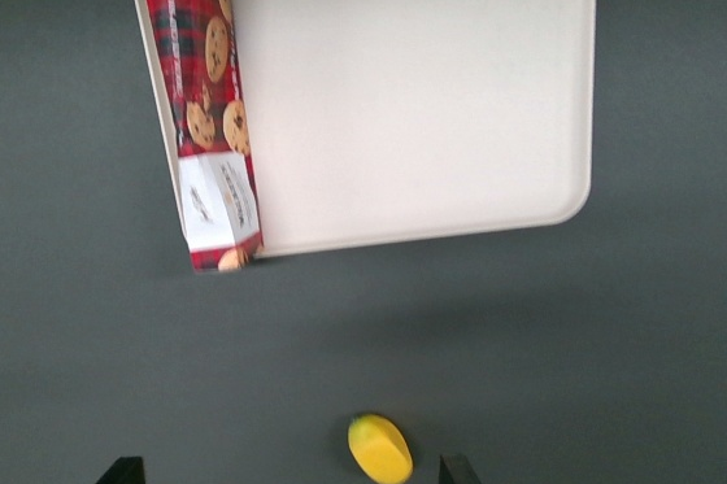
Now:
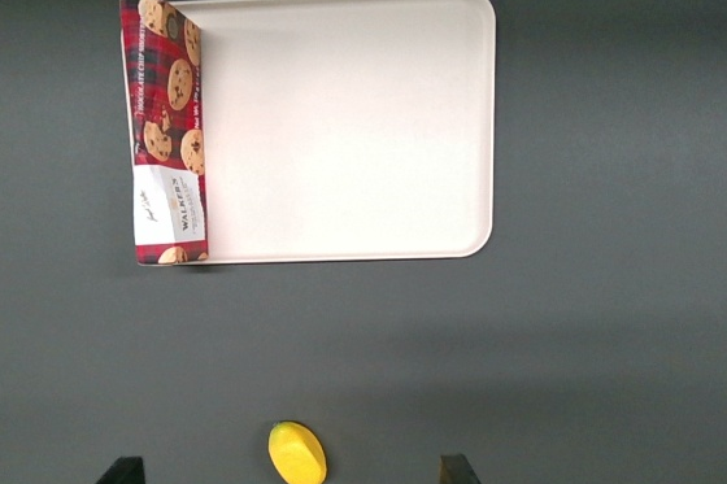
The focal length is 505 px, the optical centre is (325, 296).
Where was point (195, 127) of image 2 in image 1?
[235, 98]
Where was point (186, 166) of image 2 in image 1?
[231, 147]
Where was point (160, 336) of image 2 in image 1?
[218, 338]
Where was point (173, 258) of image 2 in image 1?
[235, 263]
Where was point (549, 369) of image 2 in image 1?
[652, 335]
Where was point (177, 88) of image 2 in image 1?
[214, 55]
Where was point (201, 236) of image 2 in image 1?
[256, 227]
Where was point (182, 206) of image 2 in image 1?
[236, 199]
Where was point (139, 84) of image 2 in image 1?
[175, 58]
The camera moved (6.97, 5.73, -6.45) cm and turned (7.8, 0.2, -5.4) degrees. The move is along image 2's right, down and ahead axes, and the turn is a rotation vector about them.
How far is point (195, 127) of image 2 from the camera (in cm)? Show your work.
Same point in image 1: (235, 98)
Lens distortion: small
With the camera's turn undone = (235, 98) rotated by (-7.8, -0.2, 5.4) degrees = (252, 166)
Parallax in x = 252 - 195 = 57 px
Pixels from centre = 252 - 325 = -73 px
Depth = (focal length × move right - pixels from centre × move ahead) / parallax = (505 × 6.97 - (-73) × (-6.45)) / 57 = (3519.85 - 470.85) / 57 = 3049 / 57 = 53.5 cm
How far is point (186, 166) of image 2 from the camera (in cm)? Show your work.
Same point in image 1: (231, 147)
Lens distortion: small
With the camera's turn undone = (231, 147) rotated by (-7.8, -0.2, 5.4) degrees = (243, 211)
Parallax in x = 243 - 186 = 57 px
Pixels from centre = 243 - 325 = -82 px
Depth = (focal length × move right - pixels from centre × move ahead) / parallax = (505 × 6.97 - (-82) × (-6.45)) / 57 = (3519.85 - 528.9) / 57 = 2990.95 / 57 = 52.5 cm
